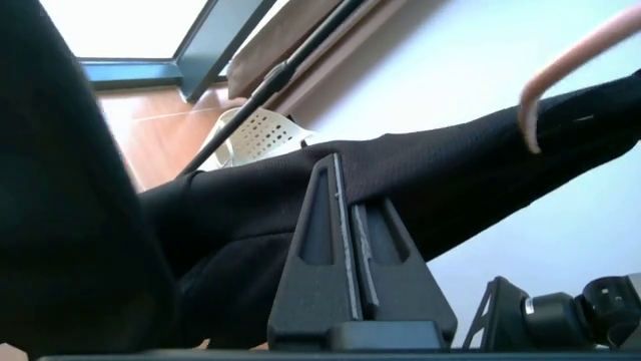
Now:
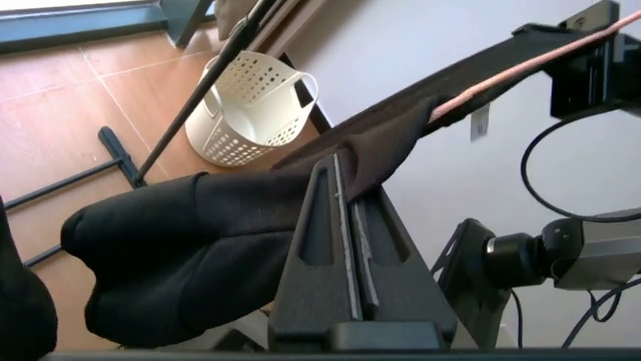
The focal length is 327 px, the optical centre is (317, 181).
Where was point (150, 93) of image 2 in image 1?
[157, 143]
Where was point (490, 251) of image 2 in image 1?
[530, 311]
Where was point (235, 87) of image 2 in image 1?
[241, 143]
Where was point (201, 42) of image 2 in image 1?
[211, 100]
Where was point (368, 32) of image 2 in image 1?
[372, 98]
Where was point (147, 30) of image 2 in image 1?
[161, 85]
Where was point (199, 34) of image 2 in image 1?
[210, 92]
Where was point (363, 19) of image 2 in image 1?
[367, 87]
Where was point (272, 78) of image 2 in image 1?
[280, 136]
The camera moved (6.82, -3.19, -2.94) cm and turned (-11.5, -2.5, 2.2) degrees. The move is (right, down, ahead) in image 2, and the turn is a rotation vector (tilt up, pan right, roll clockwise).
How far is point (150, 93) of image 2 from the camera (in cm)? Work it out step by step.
In image 1: (157, 143)
Lens distortion: small
Corrected for the turn = (157, 143) rotated by (11.5, 2.5, -2.2) degrees = (165, 82)
Shift in x = 165 − 150 = 15 px
Pixels from centre = 165 − 317 = -152 px
Depth = (focal length × move right − pixels from centre × move ahead) ÷ shift = (327 × 6.82 − (-152) × (-2.94)) ÷ 15 = (2230.14 − 446.88) ÷ 15 = 1783.26 ÷ 15 = 118.9 cm
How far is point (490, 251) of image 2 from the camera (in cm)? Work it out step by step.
In image 1: (530, 311)
Lens distortion: small
Corrected for the turn = (530, 311) rotated by (11.5, 2.5, -2.2) degrees = (542, 234)
Shift in x = 542 − 490 = 52 px
Pixels from centre = 542 − 317 = 225 px
Depth = (focal length × move right − pixels from centre × move ahead) ÷ shift = (327 × 6.82 − 225 × (-2.94)) ÷ 52 = (2230.14 − (-661.5)) ÷ 52 = 2891.64 ÷ 52 = 55.6 cm
